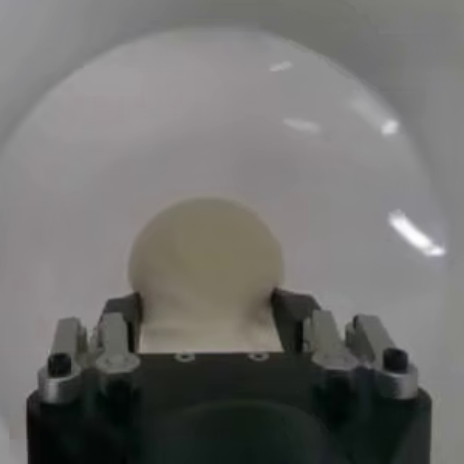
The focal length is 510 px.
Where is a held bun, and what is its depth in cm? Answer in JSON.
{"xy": [206, 266], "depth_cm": 22.7}
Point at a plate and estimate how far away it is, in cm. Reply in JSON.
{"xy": [59, 189], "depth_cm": 31.2}
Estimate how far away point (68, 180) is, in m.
0.313
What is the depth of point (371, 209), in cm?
35.6
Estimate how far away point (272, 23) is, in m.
0.352
